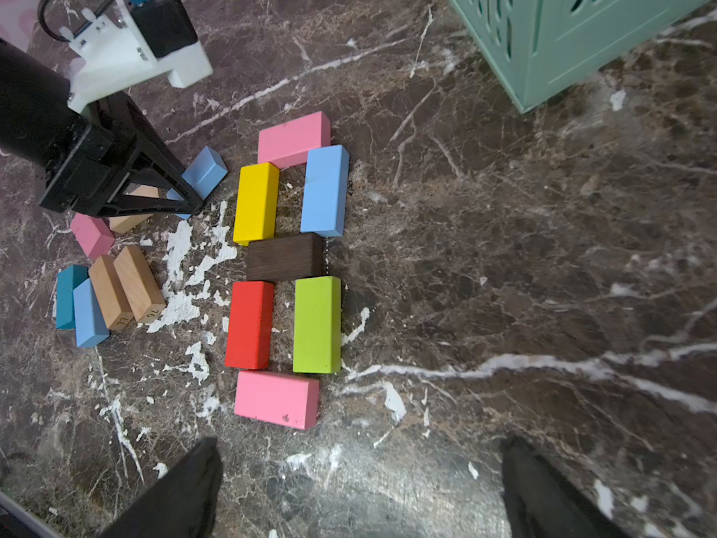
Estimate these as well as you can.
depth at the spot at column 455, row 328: 8 inches
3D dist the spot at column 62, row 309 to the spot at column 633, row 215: 20 inches
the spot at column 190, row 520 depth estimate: 3 inches
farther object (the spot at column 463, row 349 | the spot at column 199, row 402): The spot at column 199, row 402
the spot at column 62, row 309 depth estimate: 14 inches
